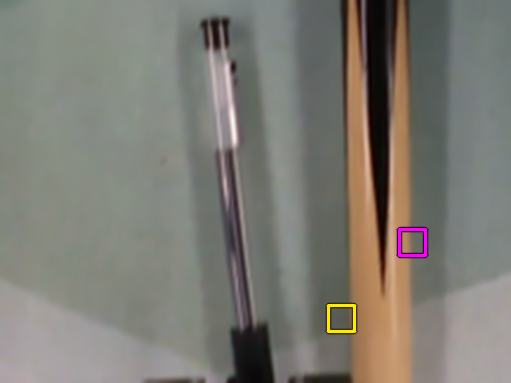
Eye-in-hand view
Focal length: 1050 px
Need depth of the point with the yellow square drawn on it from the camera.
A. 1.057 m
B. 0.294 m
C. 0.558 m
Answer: B. 0.294 m
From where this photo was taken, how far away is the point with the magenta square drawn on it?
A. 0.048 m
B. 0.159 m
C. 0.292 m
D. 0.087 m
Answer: C. 0.292 m
